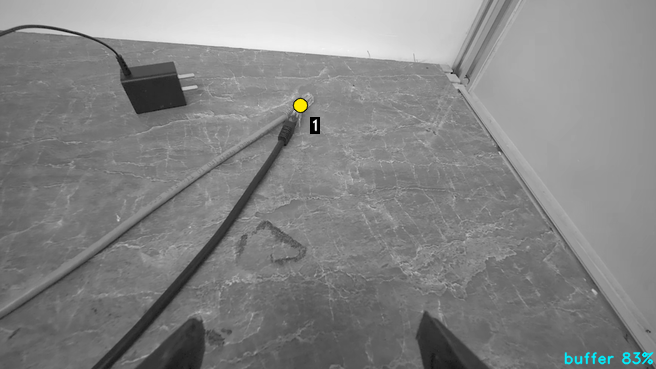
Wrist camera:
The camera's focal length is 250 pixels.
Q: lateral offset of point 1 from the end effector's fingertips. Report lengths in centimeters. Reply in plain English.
The side offset from the fingertips to point 1 works out to 0.9 centimetres left.
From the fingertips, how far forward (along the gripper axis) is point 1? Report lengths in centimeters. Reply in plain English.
Only counting the approach direction, point 1 is forward of the fingertip plane by 23.7 centimetres.
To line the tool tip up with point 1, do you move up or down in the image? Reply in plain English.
To line up on point 1, the camera view shows the gripper should go up.
